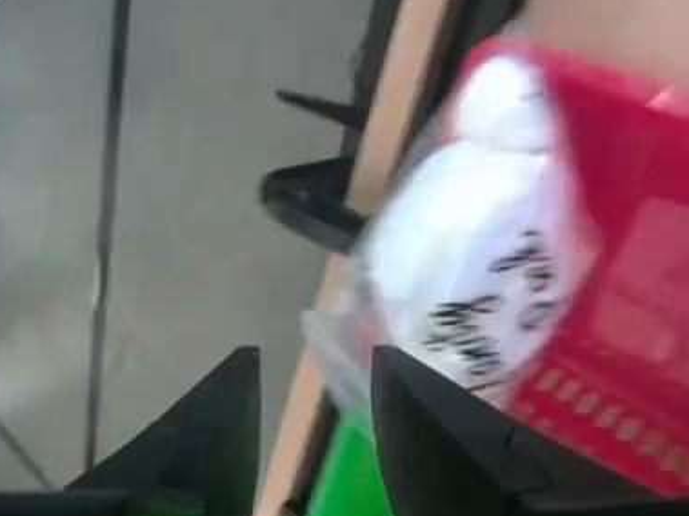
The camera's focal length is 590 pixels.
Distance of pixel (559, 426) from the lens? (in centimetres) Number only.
19.9
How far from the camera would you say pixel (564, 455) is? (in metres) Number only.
0.070
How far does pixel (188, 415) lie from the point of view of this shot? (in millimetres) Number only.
73
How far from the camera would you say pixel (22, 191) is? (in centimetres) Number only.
230.4
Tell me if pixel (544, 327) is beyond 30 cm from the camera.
no
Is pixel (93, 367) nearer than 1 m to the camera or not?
no
